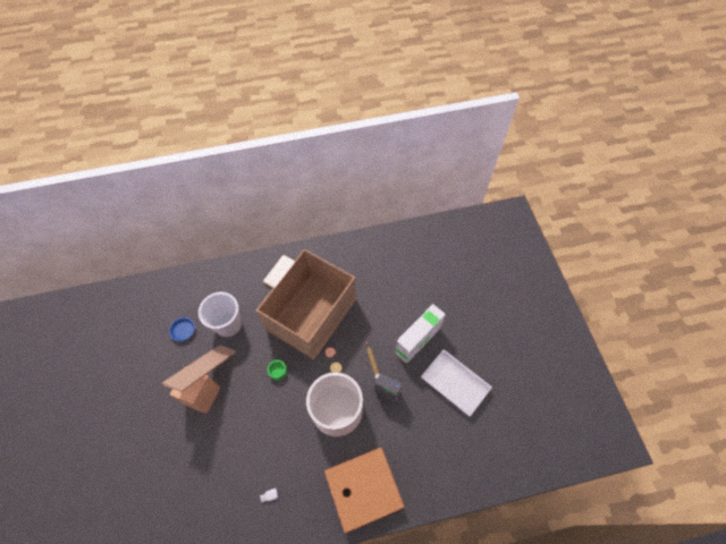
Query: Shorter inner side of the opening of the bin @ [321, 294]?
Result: Around 13.5cm.
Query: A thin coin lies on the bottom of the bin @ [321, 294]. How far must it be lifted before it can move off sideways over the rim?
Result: Around 11.5cm.
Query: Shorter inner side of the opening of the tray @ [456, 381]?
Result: Around 7.8cm.
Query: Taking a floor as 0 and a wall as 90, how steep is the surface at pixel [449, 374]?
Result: Around 0 deg.
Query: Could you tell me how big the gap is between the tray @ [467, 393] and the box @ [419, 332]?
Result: Around 4.3cm.
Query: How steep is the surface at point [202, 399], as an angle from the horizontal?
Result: Around 89 deg.
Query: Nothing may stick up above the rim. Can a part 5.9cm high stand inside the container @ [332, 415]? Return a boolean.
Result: True
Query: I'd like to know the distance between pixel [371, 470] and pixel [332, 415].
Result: Around 14.5cm.
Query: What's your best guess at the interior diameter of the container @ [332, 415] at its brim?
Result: Around 10.5cm.
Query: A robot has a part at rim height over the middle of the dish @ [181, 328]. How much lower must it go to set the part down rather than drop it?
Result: Around 1.1cm.
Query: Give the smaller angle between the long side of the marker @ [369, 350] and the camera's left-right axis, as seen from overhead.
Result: Around 73 deg.
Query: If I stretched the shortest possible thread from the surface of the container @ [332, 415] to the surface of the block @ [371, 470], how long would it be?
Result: Around 5.6cm.
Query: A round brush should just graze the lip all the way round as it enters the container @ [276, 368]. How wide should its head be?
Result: Around 3.6cm.
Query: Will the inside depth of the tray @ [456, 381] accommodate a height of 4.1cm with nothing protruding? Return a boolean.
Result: False
